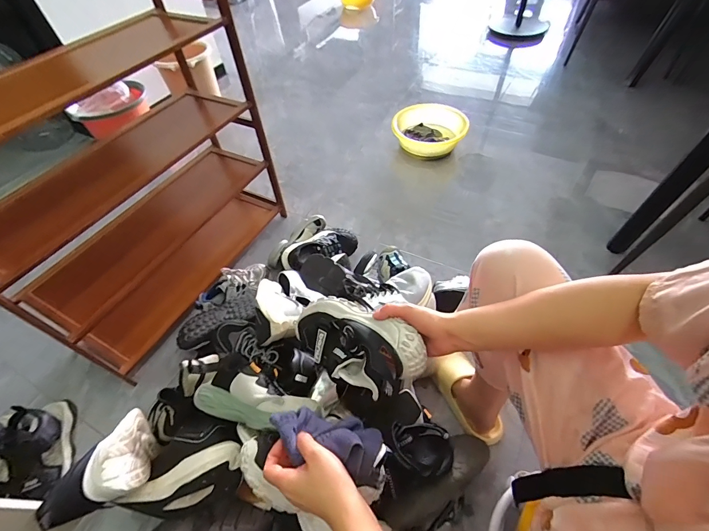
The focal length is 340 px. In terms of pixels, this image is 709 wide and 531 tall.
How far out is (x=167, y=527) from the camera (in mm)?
590

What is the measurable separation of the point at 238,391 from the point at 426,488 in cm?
38.7

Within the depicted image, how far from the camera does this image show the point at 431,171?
1302 mm

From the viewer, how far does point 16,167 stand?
1.444 m

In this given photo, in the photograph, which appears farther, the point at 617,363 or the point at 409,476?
the point at 409,476

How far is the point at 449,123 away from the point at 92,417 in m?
1.451

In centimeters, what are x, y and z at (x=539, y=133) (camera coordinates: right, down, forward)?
(76.3, -54.6, 140.8)

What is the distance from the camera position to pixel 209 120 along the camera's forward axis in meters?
0.992

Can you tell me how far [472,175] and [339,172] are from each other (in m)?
0.492

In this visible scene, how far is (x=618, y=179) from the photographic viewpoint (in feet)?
3.970

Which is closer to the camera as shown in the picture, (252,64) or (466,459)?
(466,459)

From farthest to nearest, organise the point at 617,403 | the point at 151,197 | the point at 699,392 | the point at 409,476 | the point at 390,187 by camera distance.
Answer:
the point at 390,187, the point at 151,197, the point at 409,476, the point at 617,403, the point at 699,392

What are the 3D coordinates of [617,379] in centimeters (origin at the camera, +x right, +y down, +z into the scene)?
(31.7, 13.7, 41.3)

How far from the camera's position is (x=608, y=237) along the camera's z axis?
102.9 cm

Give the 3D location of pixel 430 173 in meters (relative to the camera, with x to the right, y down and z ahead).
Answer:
(0.288, -0.349, 1.299)

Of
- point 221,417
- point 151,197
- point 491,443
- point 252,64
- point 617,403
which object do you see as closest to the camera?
point 617,403

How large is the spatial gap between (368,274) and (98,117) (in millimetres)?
1062

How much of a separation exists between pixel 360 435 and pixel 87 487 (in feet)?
1.383

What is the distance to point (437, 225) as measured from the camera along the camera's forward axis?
1115 millimetres

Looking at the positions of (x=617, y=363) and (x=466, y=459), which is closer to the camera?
(x=617, y=363)

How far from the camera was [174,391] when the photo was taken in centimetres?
66.1

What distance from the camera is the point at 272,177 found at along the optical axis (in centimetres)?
105.6

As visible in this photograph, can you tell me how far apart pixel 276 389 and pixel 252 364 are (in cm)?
6.0
